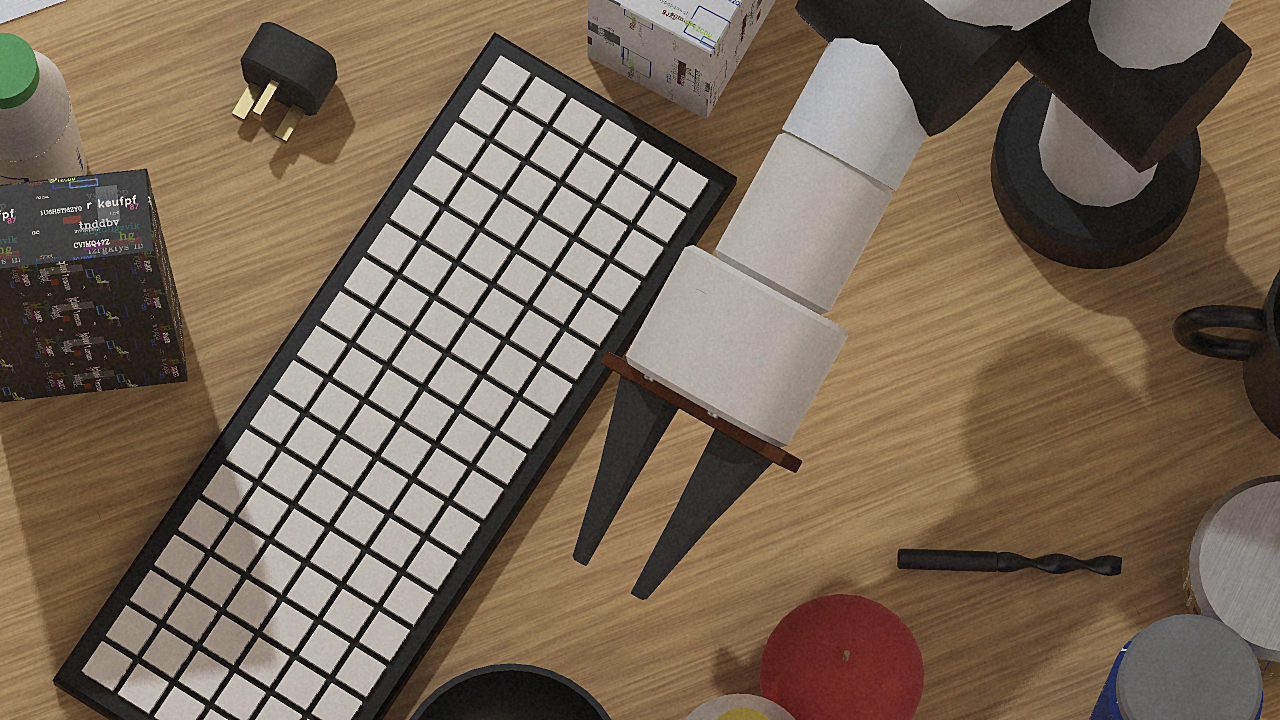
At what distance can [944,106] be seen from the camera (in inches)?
82.11

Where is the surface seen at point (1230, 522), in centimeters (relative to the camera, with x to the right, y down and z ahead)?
(25.9, 7.1, 221.7)

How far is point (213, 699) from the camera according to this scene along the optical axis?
2.21 metres

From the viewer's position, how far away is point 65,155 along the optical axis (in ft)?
7.33

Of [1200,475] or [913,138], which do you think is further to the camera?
[1200,475]

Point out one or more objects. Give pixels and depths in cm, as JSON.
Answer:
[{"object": "plug", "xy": [284, 77], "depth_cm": 226.8}, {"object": "keyboard", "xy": [404, 411], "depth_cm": 224.8}]

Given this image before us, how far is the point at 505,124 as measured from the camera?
2285mm

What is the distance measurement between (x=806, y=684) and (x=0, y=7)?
1.19 m

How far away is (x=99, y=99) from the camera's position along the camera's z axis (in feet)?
7.56

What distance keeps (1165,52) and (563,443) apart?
339mm

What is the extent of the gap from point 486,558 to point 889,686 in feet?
0.64

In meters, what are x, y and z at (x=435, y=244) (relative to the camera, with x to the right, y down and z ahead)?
(-0.092, -0.052, 2.268)

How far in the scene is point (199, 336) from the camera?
227.2cm

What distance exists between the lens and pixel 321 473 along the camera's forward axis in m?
2.24

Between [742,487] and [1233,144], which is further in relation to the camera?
[1233,144]

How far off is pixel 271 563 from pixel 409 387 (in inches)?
3.96

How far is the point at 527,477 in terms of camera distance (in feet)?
7.35
